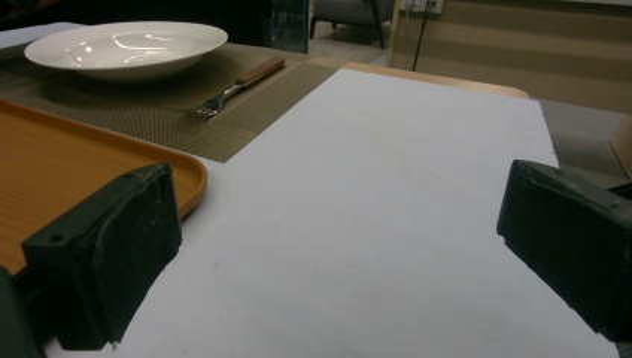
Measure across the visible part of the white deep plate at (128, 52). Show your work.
Real span ≈ 18.8 cm
Edge pixels: (26, 51), (209, 51)
Span in the image = 209 - 26 = 183 px
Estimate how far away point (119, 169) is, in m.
0.226
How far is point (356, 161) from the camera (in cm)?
24.8
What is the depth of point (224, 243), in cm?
17.8
